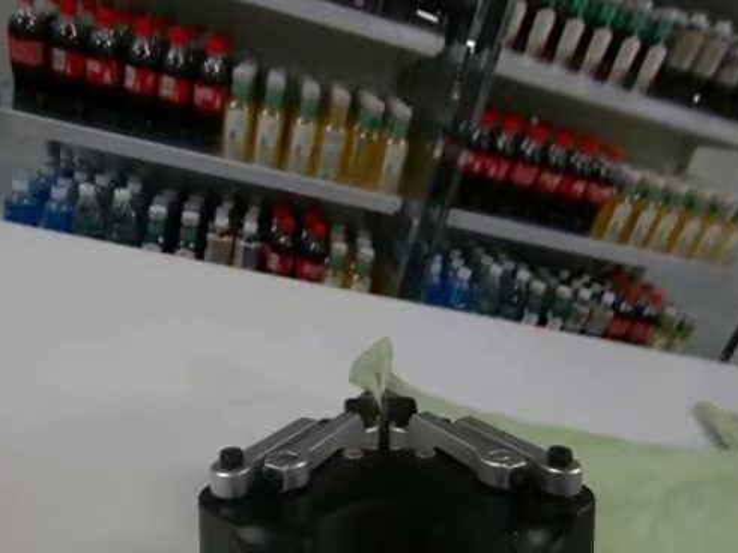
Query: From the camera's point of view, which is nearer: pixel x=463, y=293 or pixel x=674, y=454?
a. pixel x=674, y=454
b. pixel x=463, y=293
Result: a.
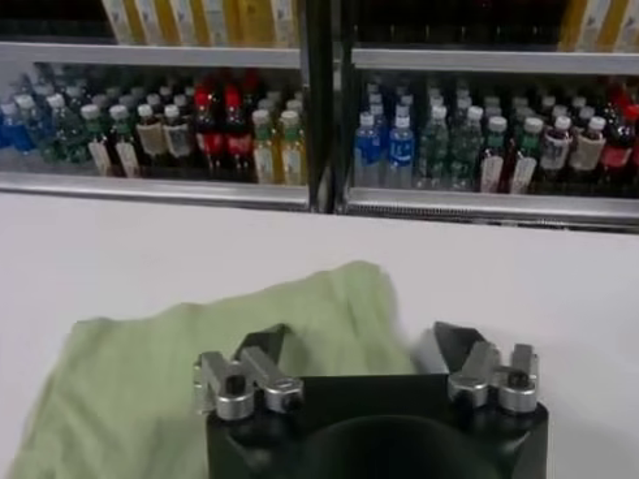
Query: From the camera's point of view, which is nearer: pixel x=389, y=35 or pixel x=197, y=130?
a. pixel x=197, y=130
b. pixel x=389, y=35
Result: b.
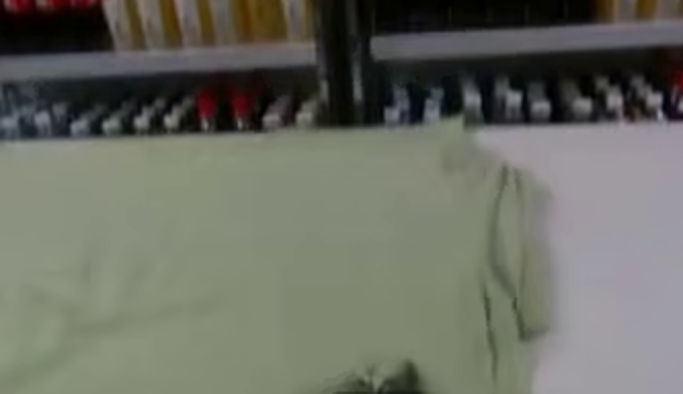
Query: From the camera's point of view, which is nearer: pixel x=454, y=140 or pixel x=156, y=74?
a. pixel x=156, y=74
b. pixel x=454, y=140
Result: b.
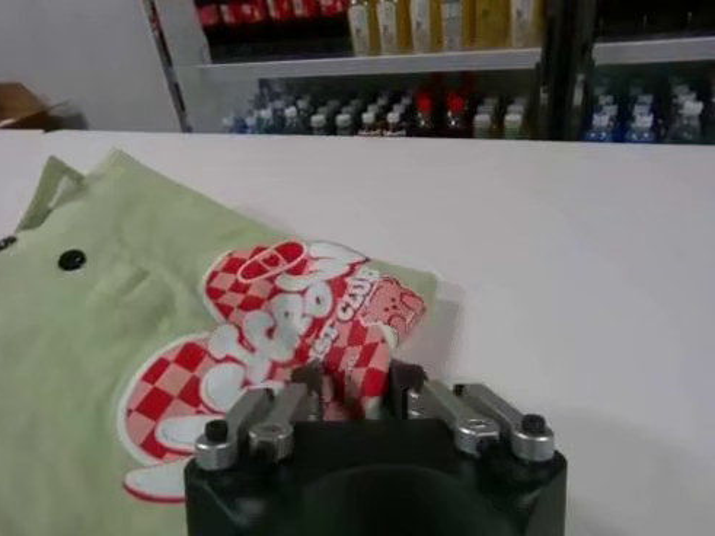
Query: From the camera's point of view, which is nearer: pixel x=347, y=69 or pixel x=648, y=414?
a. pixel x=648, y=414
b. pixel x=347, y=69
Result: a.
